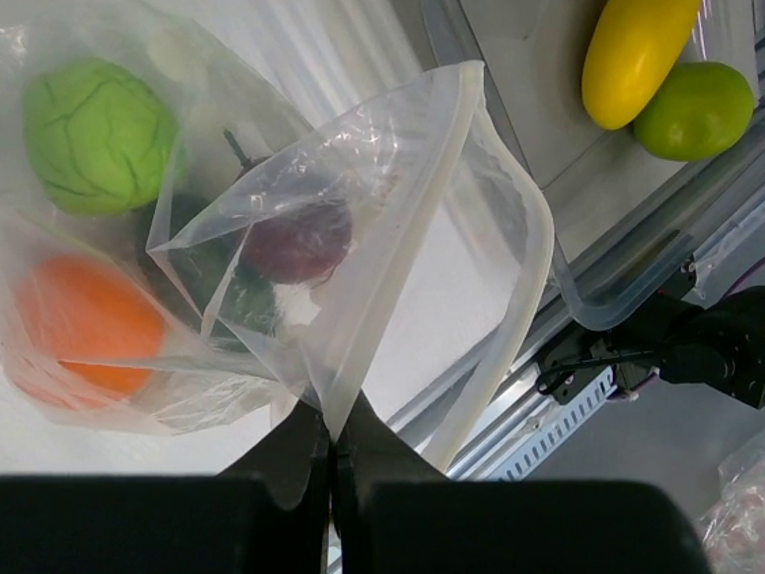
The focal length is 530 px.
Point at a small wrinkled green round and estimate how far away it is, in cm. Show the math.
Position in the image: (99, 129)
Edges: (99, 59), (99, 214)
Span in pixels = 214 - 59 = 155 px
Actual span ≈ 7.7 cm
Depth = focal length · actual span / span in pixels = 530 · 7.7 / 155 = 26.3 cm
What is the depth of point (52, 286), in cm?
27.8
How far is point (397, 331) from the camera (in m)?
0.402
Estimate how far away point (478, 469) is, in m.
0.489
